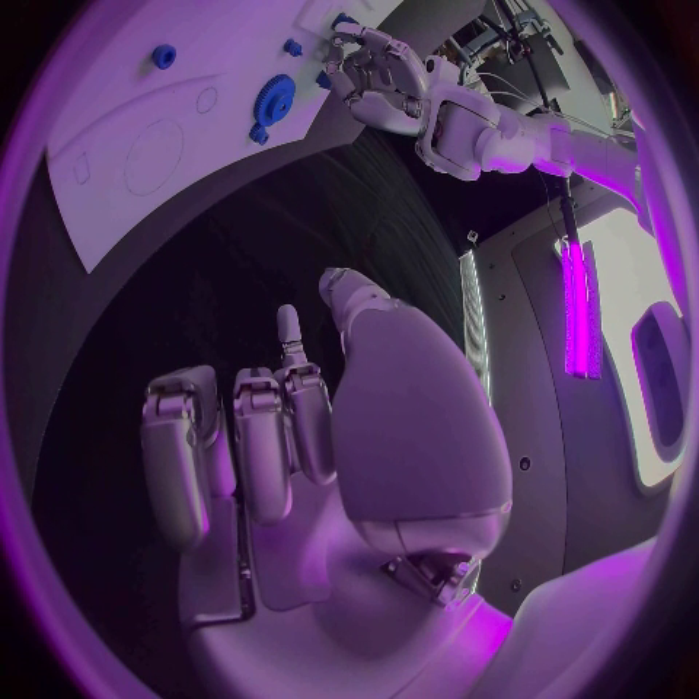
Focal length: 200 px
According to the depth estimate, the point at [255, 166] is 0.276 m from the camera.
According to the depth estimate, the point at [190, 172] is 0.149 m from the camera.
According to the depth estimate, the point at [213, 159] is 0.167 m from the camera.
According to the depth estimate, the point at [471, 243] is 2.574 m from the camera.
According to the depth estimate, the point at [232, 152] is 0.187 m from the camera.
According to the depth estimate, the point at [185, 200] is 0.180 m from the camera.
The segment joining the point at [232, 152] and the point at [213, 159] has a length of 0.033 m.
